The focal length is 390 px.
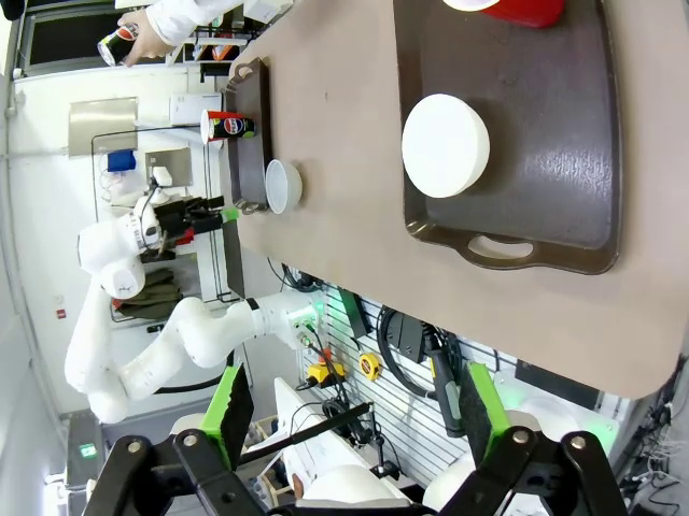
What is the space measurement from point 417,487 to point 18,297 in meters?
4.36

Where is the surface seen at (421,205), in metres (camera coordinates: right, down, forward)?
(0.100, -0.081, 0.505)

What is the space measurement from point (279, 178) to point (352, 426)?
70.6cm

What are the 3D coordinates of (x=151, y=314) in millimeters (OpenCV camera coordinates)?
(-2059, 504, 3768)

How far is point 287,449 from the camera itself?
1.39 metres

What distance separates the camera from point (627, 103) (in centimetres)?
26.3

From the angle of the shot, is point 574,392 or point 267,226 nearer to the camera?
point 574,392

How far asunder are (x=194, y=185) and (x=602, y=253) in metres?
4.21

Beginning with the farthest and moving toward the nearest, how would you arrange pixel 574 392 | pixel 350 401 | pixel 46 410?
1. pixel 46 410
2. pixel 350 401
3. pixel 574 392

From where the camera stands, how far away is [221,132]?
909mm

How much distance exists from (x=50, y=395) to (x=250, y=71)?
15.109ft

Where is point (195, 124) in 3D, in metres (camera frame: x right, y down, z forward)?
(-1.614, -1.537, 3.793)

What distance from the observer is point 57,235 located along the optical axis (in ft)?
10.97

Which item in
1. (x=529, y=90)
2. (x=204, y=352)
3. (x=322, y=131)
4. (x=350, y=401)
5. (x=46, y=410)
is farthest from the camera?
(x=46, y=410)

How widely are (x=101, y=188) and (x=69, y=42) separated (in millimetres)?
1713

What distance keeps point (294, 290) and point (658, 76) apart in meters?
1.04

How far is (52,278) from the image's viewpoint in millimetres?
3400

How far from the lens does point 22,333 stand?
315.8cm

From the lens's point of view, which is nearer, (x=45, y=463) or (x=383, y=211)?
(x=383, y=211)

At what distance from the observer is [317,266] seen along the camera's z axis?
0.80 m

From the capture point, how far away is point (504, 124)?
379mm

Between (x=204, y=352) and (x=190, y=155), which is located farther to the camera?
(x=190, y=155)

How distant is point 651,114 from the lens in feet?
0.81
